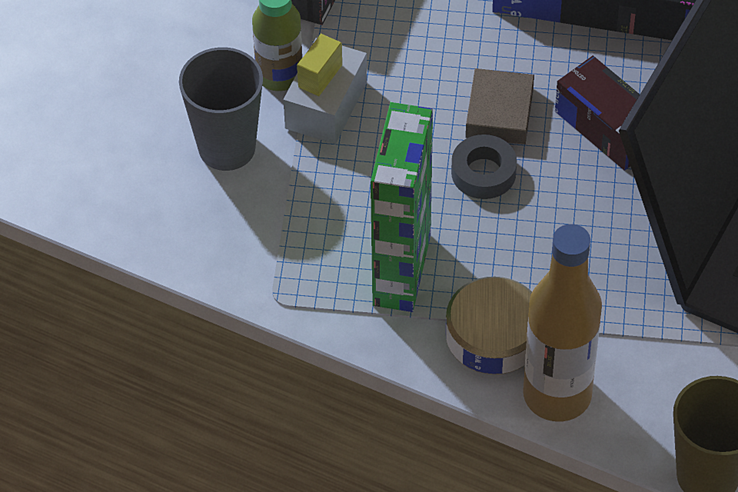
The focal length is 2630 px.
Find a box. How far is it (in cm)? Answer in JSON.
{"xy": [596, 106], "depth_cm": 240.1}
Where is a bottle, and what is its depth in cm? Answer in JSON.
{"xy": [563, 331], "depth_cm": 215.3}
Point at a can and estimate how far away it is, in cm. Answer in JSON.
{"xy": [489, 324], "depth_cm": 228.0}
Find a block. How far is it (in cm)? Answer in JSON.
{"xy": [330, 103], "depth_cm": 241.1}
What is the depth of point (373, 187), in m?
2.19
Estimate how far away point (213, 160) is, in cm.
241.4
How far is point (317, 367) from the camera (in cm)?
301.7
